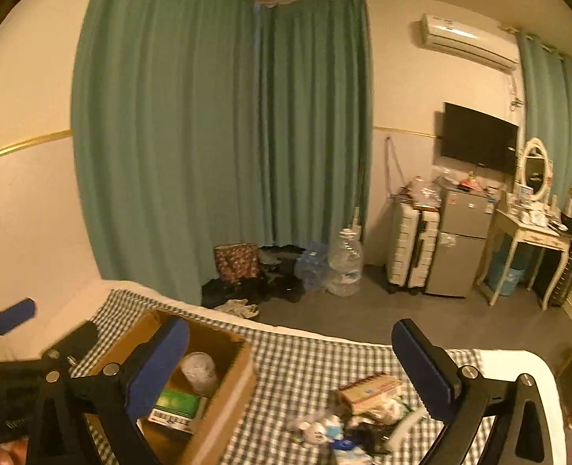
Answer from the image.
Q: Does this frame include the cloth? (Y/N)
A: Y
